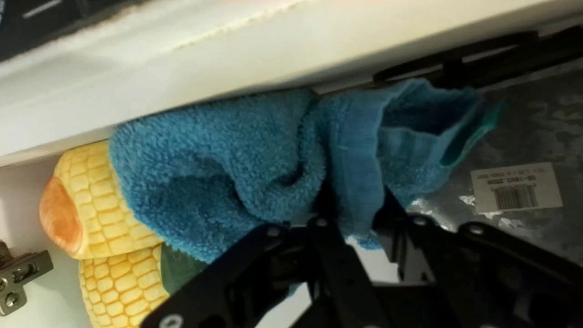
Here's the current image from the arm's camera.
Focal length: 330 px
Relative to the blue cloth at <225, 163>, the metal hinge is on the left in the image.
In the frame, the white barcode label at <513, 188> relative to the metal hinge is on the right.
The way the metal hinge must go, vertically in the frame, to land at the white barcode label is up.
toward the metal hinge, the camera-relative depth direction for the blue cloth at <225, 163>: farther
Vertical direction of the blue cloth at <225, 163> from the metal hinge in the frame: up
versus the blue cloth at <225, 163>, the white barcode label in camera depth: farther
